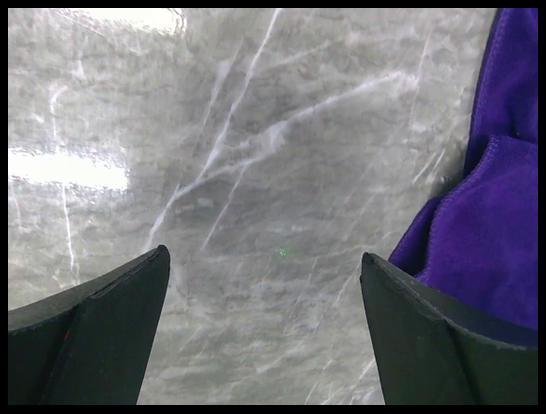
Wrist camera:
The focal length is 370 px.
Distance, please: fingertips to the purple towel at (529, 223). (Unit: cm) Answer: 23.3cm
